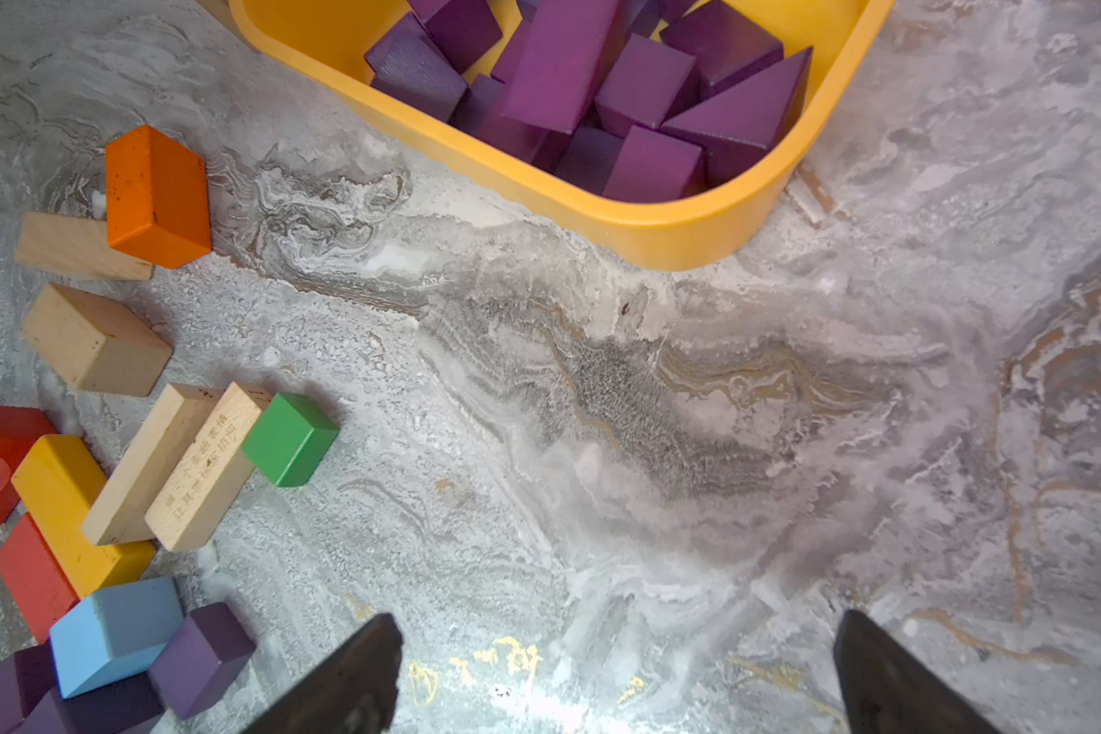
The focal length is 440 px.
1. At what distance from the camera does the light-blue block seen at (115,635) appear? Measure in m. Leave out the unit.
0.190
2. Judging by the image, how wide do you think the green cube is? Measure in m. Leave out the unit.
0.033
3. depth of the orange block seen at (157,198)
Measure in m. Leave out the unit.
0.227
